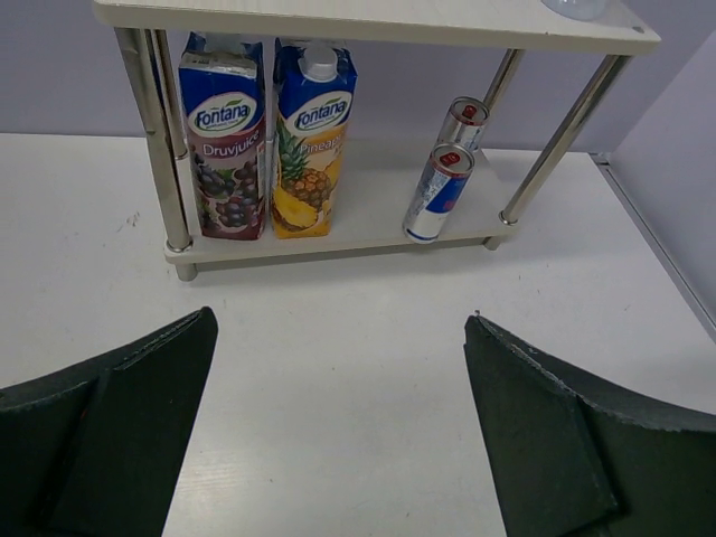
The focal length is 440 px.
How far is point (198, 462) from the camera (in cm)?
44.8
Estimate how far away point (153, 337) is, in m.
0.115
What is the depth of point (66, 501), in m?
0.075
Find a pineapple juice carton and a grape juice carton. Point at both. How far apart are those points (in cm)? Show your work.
Pineapple juice carton: pixel (314, 72), depth ≈ 37.3 cm
Grape juice carton: pixel (219, 67), depth ≈ 35.5 cm
Gap in the image plane ≈ 7.6 cm
Depth gap = 37.3 − 35.5 = 1.8 cm
Straight-line distance = √(gap in the image plane² + depth gap²) = √(7.6² + 1.8²) = 7.8 cm
